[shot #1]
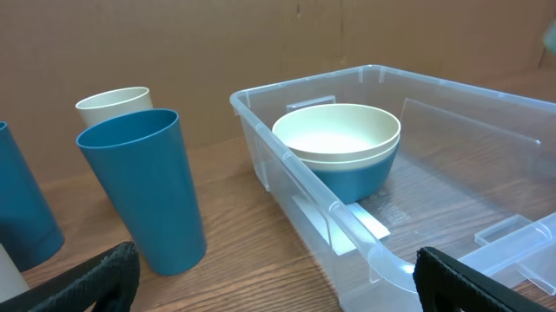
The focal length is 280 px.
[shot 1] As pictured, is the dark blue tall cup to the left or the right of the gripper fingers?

Left.

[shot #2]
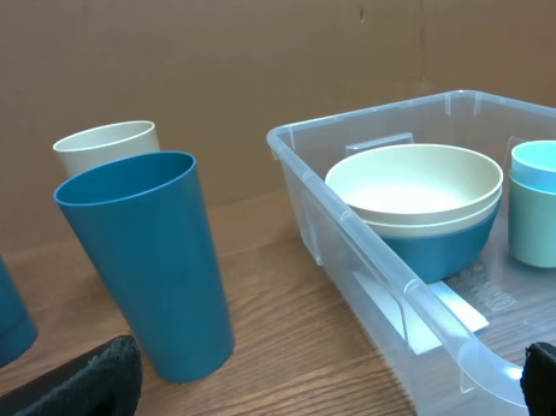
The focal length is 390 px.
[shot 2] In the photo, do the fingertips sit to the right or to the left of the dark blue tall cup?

Right.

